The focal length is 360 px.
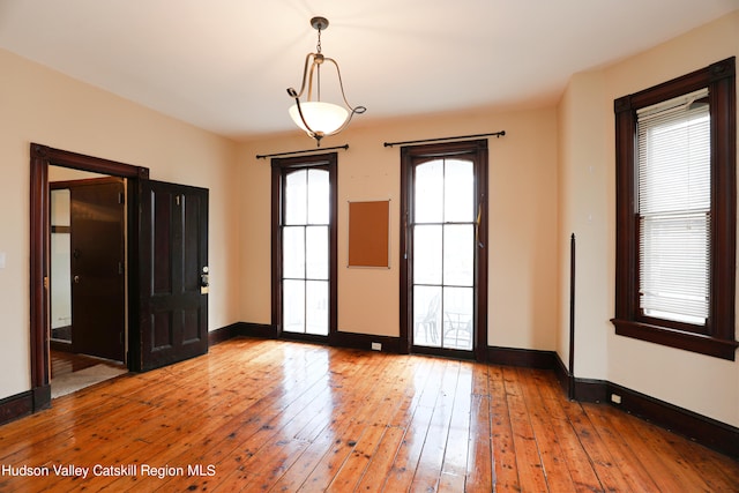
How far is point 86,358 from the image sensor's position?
416 centimetres

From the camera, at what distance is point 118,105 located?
3.63 metres

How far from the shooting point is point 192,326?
4.27 meters

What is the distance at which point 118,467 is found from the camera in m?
2.20

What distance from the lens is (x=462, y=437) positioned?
2.55 m

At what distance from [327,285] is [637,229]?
3463mm

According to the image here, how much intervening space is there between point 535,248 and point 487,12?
2498 mm

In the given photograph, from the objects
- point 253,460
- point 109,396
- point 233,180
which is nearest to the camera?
point 253,460

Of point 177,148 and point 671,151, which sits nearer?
point 671,151

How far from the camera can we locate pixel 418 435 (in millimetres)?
2555

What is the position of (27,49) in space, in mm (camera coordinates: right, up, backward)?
(-2641, 1523, -2748)

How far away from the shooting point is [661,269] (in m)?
2.75

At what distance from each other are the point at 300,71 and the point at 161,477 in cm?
314

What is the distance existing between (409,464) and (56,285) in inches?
203

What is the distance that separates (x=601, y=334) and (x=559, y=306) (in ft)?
2.23

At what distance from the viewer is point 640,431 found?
262 cm

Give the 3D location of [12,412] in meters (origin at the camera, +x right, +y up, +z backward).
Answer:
(-2.75, -1.28, -2.75)

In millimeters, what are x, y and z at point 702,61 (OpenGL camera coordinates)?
(2307, 1279, -2467)

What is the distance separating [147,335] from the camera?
3805 millimetres

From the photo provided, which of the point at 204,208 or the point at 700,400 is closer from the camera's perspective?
the point at 700,400

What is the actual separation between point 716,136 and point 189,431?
420cm

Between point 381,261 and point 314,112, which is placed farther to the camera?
point 381,261

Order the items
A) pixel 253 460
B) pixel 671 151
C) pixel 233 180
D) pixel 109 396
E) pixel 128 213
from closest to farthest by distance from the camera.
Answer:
1. pixel 253 460
2. pixel 671 151
3. pixel 109 396
4. pixel 128 213
5. pixel 233 180
